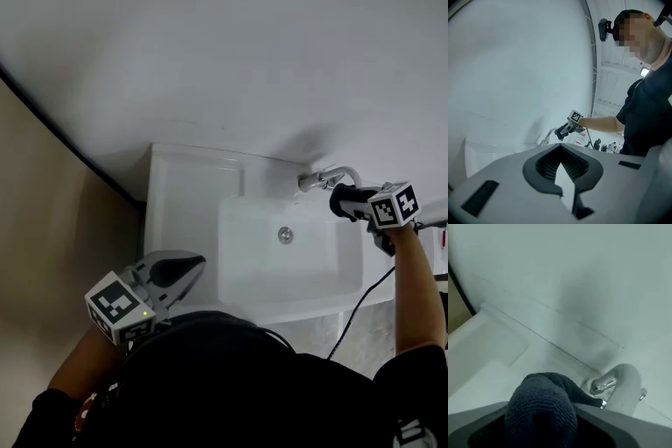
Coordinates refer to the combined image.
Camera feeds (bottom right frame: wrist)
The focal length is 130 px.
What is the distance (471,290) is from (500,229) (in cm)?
41.5

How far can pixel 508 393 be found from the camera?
0.340 metres

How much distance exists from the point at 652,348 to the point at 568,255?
0.198m

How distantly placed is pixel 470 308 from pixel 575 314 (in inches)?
27.74

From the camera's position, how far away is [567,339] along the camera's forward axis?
0.326 meters

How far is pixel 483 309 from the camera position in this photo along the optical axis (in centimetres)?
48.6

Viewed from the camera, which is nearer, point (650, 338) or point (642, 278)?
point (642, 278)

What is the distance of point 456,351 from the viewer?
39.0 centimetres

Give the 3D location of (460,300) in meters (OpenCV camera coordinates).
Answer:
(-0.556, -0.207, 0.608)

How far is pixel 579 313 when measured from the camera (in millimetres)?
250

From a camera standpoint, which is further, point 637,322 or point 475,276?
point 475,276

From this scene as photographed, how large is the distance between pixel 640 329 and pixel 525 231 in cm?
25.0

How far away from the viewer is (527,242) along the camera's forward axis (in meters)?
0.204

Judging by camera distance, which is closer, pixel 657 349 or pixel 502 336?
pixel 657 349

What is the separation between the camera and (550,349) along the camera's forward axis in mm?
390

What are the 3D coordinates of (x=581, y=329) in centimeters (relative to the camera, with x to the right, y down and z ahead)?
(4.6, -1.3, 27.5)

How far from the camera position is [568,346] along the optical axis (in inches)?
13.47

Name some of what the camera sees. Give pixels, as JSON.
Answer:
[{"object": "faucet", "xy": [620, 379]}]
